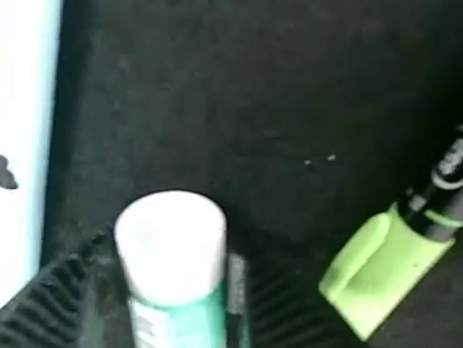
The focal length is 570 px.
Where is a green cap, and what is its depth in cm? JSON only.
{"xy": [386, 255], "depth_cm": 11.1}
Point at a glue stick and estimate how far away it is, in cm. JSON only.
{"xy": [172, 230], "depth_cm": 11.6}
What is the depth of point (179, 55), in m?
0.103
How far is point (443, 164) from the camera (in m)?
0.101
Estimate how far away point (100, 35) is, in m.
0.102
